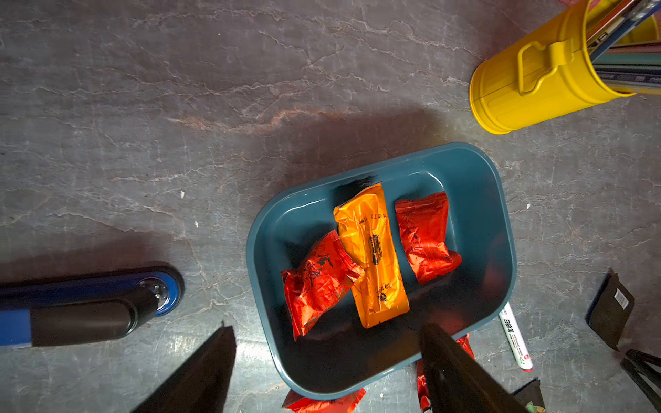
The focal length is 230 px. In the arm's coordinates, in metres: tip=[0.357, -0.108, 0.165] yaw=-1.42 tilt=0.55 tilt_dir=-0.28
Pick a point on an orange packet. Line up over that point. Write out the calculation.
Orange packet: pixel (361, 217)
Going straight down, the gripper lands at: (292, 260)
Error right in the image: about 0.065 m
Error up in the image: about 0.042 m
Image right, in the arm's axes = (cos(yaw), sin(yaw)) = (cos(-1.42), sin(-1.42)) = (0.150, -0.989)
Image up, in the arm's axes = (-sin(yaw), cos(yaw)) = (0.989, 0.150)
Move = error right * image right + error up * image up = 0.065 * (0.150, -0.989) + 0.042 * (0.989, 0.150) = (0.051, -0.058) m
New position = tip + move = (0.357, -0.108) + (0.051, -0.058) = (0.408, -0.166) m
Length of the move = sqrt(0.051^2 + (-0.058)^2) = 0.077 m
Lined up before moving (within 0.02 m)? 0.077 >= 0.02, so no
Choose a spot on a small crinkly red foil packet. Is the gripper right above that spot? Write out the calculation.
Small crinkly red foil packet: pixel (317, 284)
Going straight down, the gripper lands at: (292, 260)
Error right in the image: about 0.019 m
Error up in the image: about -0.014 m
Image right, in the arm's axes = (cos(yaw), sin(yaw)) = (cos(-1.42), sin(-1.42)) = (0.150, -0.989)
Image up, in the arm's axes = (-sin(yaw), cos(yaw)) = (0.989, 0.150)
Move = error right * image right + error up * image up = 0.019 * (0.150, -0.989) + (-0.014) * (0.989, 0.150) = (-0.011, -0.021) m
New position = tip + move = (0.357, -0.108) + (-0.011, -0.021) = (0.346, -0.129) m
Length of the move = sqrt((-0.011)^2 + (-0.021)^2) = 0.024 m
Lined up (within 0.02 m)? 0.024 >= 0.02, so no
